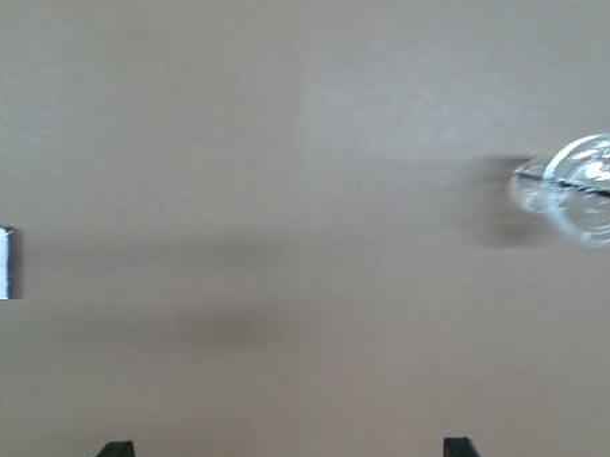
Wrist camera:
Report the depth value at the spot at pixel (x=56, y=219).
A: 98 cm B: 62 cm C: 39 cm
B
Distance between the spot at pixel (x=56, y=219) and the spot at pixel (x=319, y=320) please
A: 64 cm B: 33 cm C: 125 cm D: 244 cm
B
Is distance camera to the spot at pixel (x=236, y=103) smaller than 100 cm?
A: No B: Yes
B
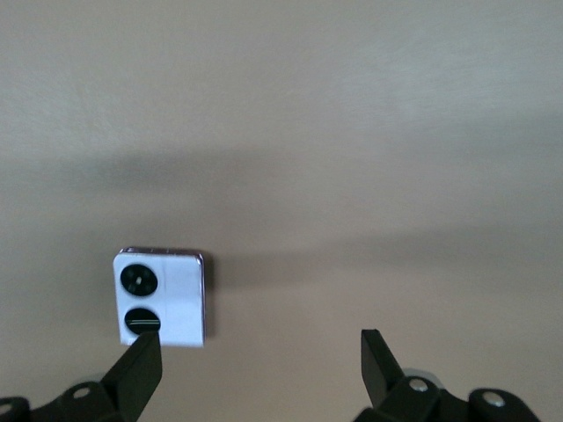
Report the depth value at the spot at pixel (x=353, y=108).
A: 25 cm B: 16 cm
A
Distance between the spot at pixel (x=469, y=287) and the spot at pixel (x=3, y=129) please
A: 19 cm B: 40 cm
B
Is distance camera to the spot at pixel (x=162, y=69) smaller than 40 cm?
A: Yes B: No
A
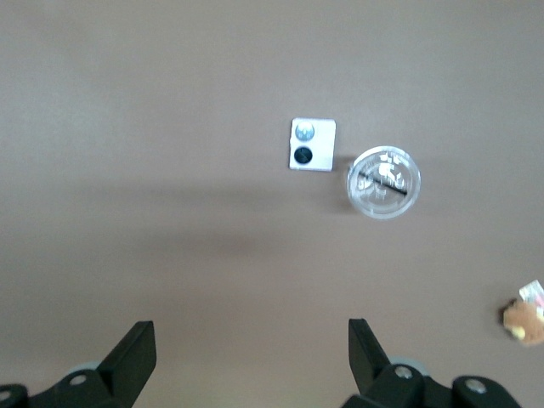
Report the depth value at the spot at pixel (x=162, y=234).
A: 62 cm B: 207 cm C: 379 cm D: 113 cm
A
Distance between the spot at pixel (x=520, y=74) and the spot at pixel (x=519, y=303) please
A: 81 cm B: 40 cm
B
Is distance camera to the spot at pixel (x=520, y=74) smaller than 30 cm?
A: Yes B: No
B
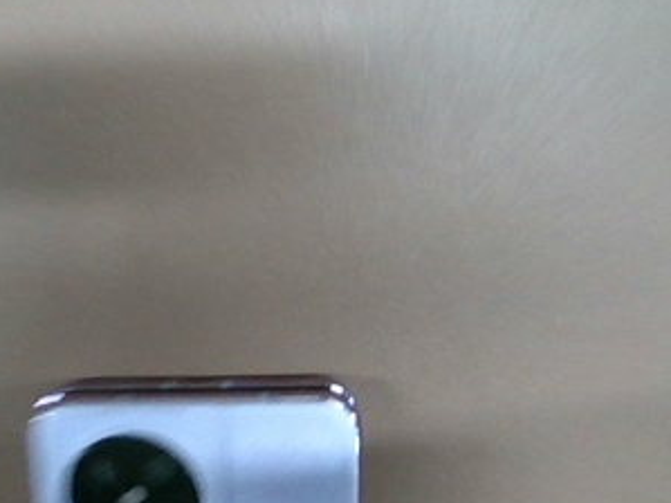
Report the depth value at the spot at pixel (x=337, y=66).
A: 20 cm B: 33 cm
A
Distance between the spot at pixel (x=506, y=403) and the spot at pixel (x=337, y=66) please
A: 4 cm B: 18 cm C: 9 cm D: 2 cm
C
Is distance camera to the spot at pixel (x=580, y=75) smaller than 8 cm?
A: Yes B: No
B
